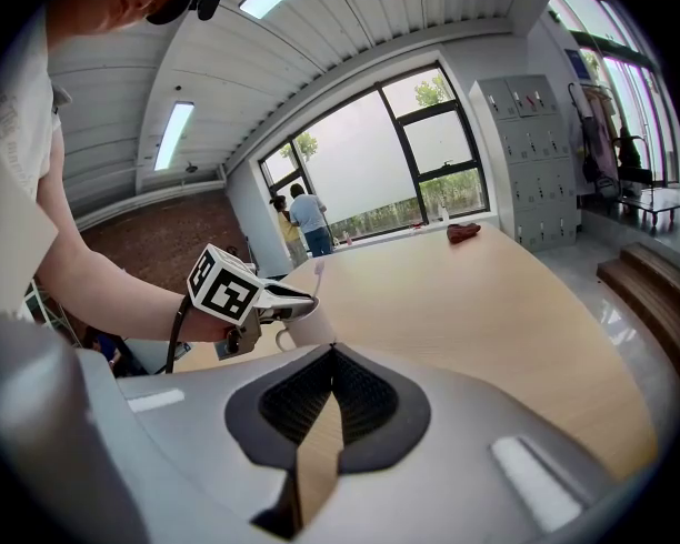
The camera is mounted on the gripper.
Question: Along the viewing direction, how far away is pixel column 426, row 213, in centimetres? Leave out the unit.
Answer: 217.4

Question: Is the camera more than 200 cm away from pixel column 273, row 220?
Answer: yes

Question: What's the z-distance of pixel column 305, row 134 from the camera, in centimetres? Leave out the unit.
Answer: 231.8

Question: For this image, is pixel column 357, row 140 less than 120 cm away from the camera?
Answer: no

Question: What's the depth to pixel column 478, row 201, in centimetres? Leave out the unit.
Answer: 184.0

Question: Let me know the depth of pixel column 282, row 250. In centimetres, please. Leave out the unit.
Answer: 337.6

